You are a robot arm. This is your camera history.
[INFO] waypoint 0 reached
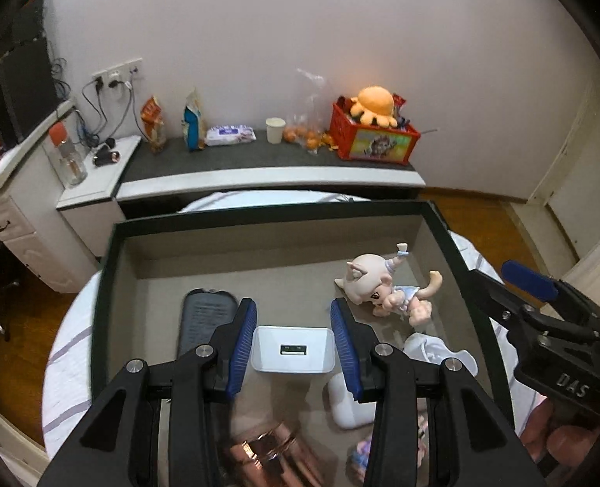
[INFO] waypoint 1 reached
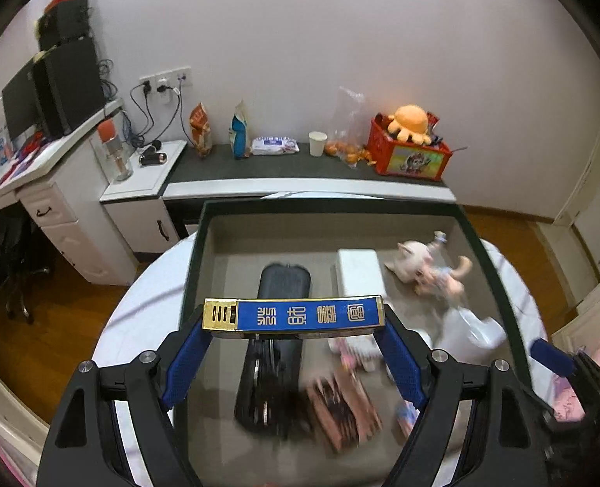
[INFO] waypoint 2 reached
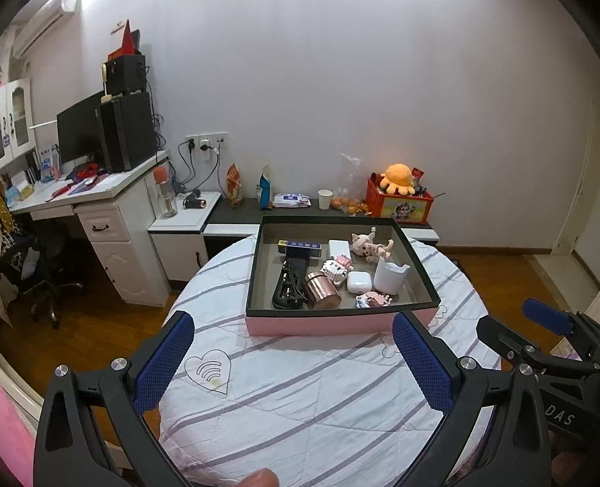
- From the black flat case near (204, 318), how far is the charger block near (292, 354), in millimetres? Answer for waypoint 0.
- 87 millimeters
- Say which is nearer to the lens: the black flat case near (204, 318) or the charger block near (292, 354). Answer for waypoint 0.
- the charger block
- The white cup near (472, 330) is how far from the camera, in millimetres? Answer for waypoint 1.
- 154 millimeters
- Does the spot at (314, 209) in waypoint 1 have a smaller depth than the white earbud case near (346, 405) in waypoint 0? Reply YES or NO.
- NO
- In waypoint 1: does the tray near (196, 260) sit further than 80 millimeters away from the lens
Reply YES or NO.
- YES
